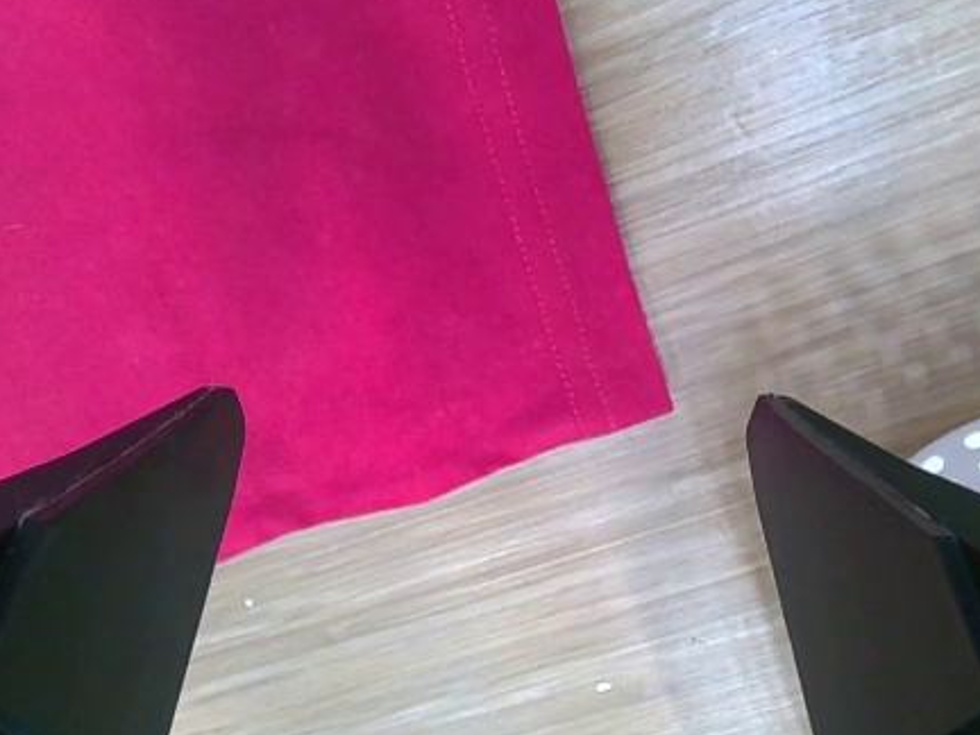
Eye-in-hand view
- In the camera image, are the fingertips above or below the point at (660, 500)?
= above
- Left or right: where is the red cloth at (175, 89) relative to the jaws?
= left
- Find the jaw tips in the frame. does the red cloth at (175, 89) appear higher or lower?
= higher
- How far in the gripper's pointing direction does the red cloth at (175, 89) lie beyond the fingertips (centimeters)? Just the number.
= 7.3
